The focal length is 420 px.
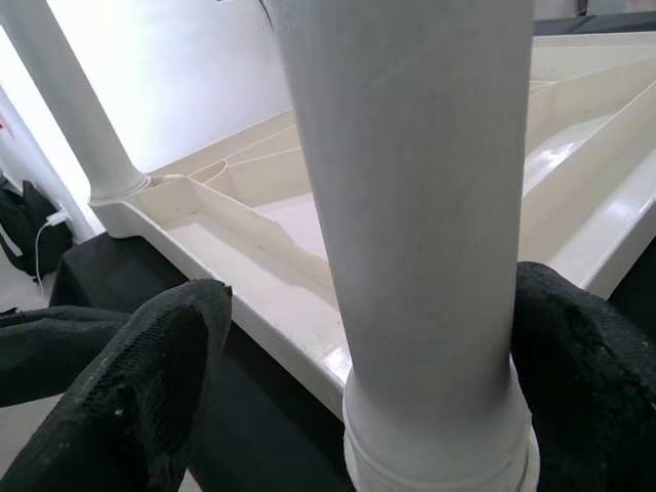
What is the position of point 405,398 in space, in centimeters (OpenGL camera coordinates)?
(1.5, -2.9, -7.9)

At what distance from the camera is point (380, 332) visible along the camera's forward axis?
0.242ft

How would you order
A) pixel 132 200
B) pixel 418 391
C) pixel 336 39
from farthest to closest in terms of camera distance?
pixel 132 200, pixel 418 391, pixel 336 39

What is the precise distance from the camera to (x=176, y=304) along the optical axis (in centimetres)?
7.7

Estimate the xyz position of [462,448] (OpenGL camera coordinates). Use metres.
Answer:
(0.026, -0.039, -0.080)

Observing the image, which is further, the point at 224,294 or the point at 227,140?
the point at 227,140

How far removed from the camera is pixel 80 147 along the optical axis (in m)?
0.360

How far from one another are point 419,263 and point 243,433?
0.132 m

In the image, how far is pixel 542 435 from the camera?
2.85 inches

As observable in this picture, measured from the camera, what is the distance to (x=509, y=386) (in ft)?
0.267

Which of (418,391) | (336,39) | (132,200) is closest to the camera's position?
(336,39)

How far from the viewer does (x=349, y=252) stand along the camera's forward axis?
6.9cm

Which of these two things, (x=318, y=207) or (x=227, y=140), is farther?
(x=227, y=140)

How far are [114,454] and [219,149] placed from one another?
0.373 meters

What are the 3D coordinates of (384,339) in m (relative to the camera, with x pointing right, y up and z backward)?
(0.010, -0.017, -0.074)

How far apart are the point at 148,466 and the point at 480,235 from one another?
0.198 feet

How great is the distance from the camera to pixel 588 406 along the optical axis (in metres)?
0.063

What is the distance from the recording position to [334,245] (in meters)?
0.072

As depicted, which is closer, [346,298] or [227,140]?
[346,298]

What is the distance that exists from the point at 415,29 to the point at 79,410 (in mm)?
67

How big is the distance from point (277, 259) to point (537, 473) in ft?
0.573

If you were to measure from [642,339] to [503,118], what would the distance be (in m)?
0.040

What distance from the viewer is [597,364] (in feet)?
0.204
